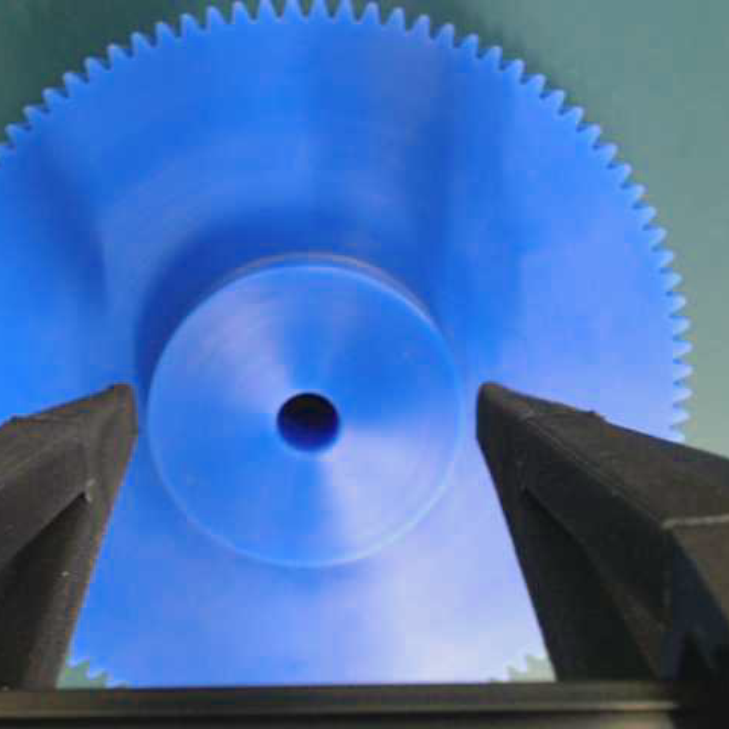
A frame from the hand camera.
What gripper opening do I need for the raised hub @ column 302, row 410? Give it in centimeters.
~6.1 cm
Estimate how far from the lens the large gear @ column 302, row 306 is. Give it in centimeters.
~18.4 cm
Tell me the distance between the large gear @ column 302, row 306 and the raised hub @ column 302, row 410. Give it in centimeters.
~2.5 cm
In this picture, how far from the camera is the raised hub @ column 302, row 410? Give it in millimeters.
~198 mm
